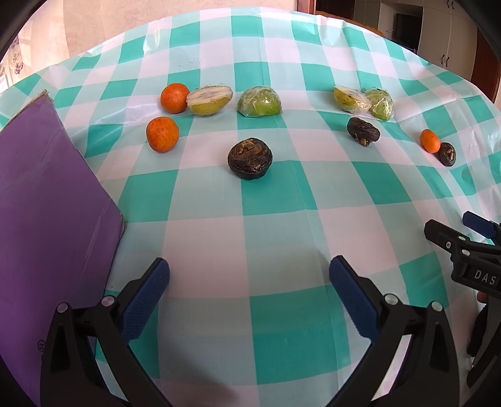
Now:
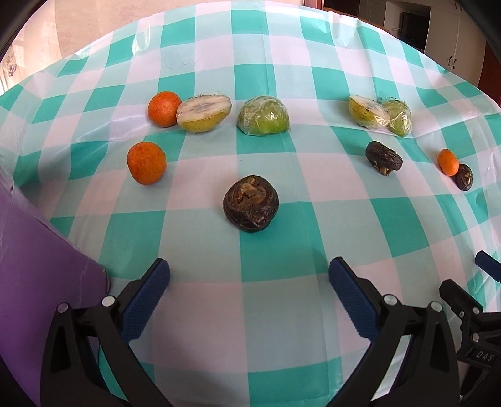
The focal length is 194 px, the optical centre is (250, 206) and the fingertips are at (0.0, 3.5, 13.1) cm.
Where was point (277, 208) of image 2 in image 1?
[271, 161]
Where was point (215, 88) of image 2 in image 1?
[218, 81]
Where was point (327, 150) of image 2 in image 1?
[313, 127]
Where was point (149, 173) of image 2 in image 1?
[165, 139]
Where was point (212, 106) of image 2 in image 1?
[216, 93]
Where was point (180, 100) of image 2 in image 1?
[188, 90]
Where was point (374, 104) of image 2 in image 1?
[357, 93]
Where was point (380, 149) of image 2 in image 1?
[358, 122]
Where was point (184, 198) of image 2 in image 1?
[194, 160]
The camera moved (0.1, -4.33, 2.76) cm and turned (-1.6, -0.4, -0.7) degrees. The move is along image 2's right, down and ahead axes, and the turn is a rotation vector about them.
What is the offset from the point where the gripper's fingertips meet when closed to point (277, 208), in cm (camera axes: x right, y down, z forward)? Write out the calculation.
In image 1: (271, 161)
Lens distortion: small
With the camera's turn undone = (271, 161) rotated by (1.6, 0.4, 0.7) degrees = (273, 155)
Disparity in y = 155 - 208 = -53 px
Pixels from centre = 155 - 206 = -51 px
Depth = (focal length * move down - pixels from centre * move ahead) / disparity = (194 * (-4.33) - (-51) * 2.76) / (-53) = (-840.02 - (-140.76)) / (-53) = -699.26 / (-53) = 13.2 cm
Right of the camera = (x - centre x) * depth / focal length = (277 - 250) * 13.2 / 194 = 1.8 cm
Down from the camera = (y - centre y) * depth / focal length = (208 - 206) * 13.2 / 194 = 0.1 cm
From the fingertips = (right, down, depth) - fingertips = (1.8, 0.1, 13.2) - (0.0, 3.5, 13.1) = (1.8, -3.4, 0.1) cm
Between the fingers? no
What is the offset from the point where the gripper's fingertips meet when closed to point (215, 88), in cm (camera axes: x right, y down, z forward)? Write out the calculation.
In image 1: (218, 81)
Lens distortion: too large to triangulate
Estimated depth ~ 22.9 cm
Right of the camera ~ -4.7 cm
Down from the camera ~ -16.3 cm
From the fingertips = (right, down, depth) - fingertips = (-4.7, -16.3, 22.9) - (0.0, 3.5, 13.1) = (-4.7, -19.8, 9.8) cm
Between the fingers? no
